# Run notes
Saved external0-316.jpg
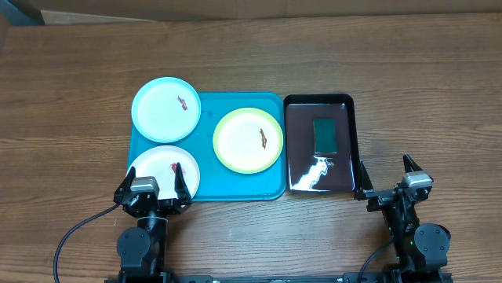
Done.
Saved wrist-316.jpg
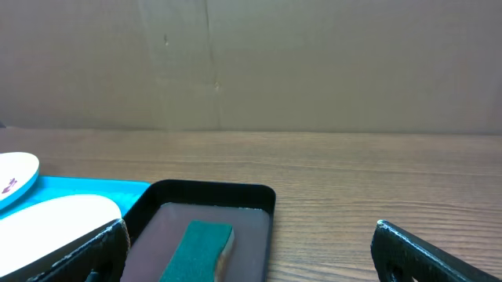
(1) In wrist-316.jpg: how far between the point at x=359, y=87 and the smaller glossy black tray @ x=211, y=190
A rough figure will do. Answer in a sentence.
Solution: A straight line from the point at x=359, y=87 to the smaller glossy black tray @ x=211, y=190 would be 0.39 m long.
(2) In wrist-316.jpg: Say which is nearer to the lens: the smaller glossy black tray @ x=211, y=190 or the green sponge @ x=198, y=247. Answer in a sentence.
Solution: When the smaller glossy black tray @ x=211, y=190 and the green sponge @ x=198, y=247 are compared by distance to the camera, the closer is the green sponge.
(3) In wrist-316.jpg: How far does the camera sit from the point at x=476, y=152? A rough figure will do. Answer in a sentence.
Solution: The depth at the point at x=476, y=152 is 0.49 m.
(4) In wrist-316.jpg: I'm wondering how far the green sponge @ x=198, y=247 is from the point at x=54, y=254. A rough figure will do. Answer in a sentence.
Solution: The estimated distance from the green sponge @ x=198, y=247 to the point at x=54, y=254 is 0.23 m.
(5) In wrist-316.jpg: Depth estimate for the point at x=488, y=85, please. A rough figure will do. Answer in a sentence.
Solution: The depth at the point at x=488, y=85 is 0.51 m.
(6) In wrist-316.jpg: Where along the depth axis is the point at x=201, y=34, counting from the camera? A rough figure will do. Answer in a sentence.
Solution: The estimated depth of the point at x=201, y=34 from the camera is 0.55 m.
